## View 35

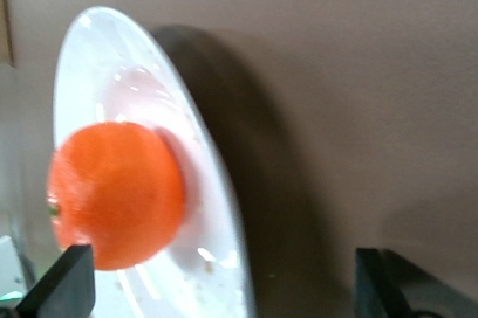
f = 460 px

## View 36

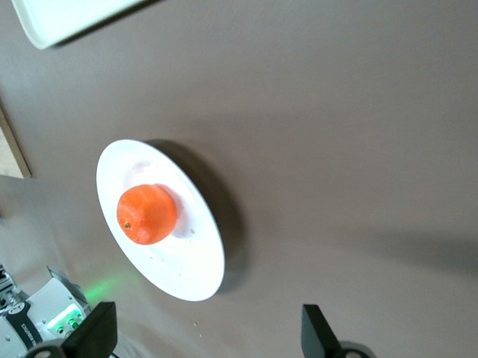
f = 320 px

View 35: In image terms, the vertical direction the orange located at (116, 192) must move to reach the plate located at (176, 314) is down.
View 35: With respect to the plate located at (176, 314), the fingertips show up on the right side of the frame.
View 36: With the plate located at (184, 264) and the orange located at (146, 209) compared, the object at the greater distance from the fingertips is the plate.
